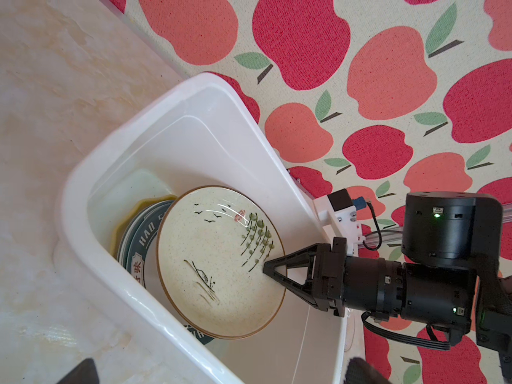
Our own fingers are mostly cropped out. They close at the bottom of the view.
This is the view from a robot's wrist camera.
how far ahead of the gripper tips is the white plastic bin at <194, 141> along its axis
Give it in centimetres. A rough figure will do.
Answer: 27
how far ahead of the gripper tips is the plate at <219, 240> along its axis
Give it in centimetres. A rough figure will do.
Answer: 21
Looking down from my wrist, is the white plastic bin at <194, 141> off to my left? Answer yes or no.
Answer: yes
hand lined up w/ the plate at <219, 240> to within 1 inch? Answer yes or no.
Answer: no
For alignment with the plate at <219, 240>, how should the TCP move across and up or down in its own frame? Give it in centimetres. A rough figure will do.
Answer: 1 to the left / 7 down
